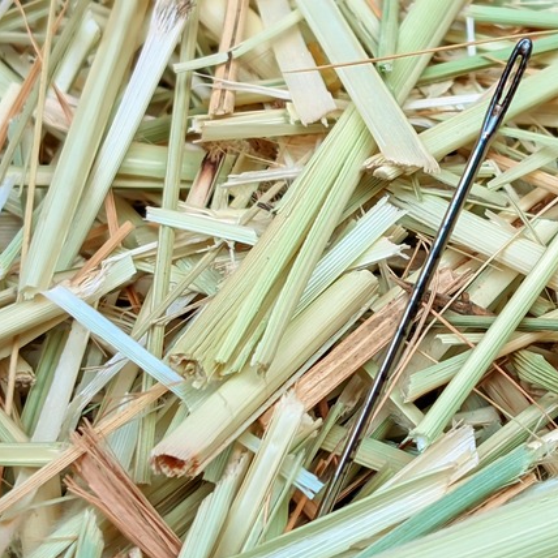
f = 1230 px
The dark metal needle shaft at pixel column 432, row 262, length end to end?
About 4.7 cm, I think.

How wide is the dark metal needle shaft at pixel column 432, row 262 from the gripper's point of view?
0.1 cm

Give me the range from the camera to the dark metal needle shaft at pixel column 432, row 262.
Approximately 11.2 cm.

